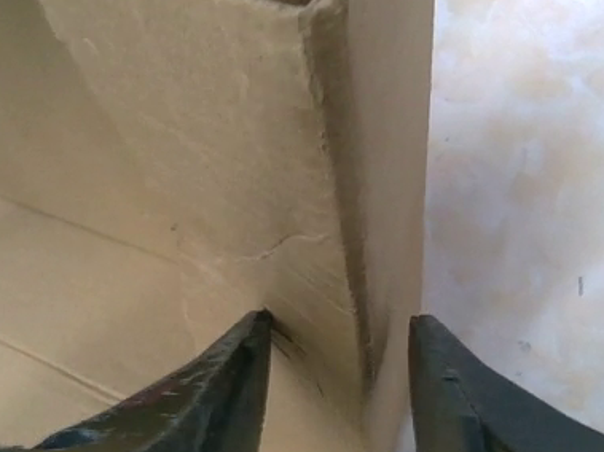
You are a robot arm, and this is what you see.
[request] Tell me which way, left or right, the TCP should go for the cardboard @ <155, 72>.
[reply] Left.
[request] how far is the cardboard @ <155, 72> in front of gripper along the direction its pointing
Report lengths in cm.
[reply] Around 0.5 centimeters.
